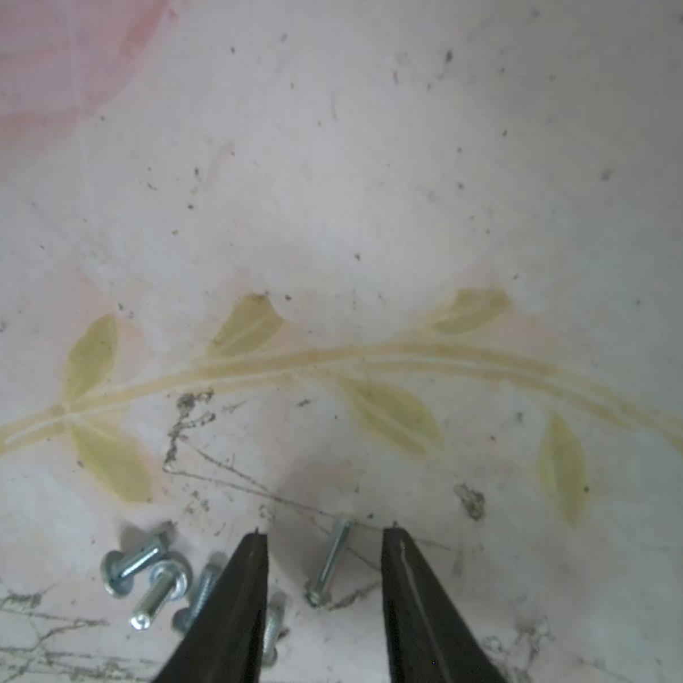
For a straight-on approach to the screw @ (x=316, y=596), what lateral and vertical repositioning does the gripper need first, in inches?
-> Left: 0.1 inches, down: 0.7 inches.
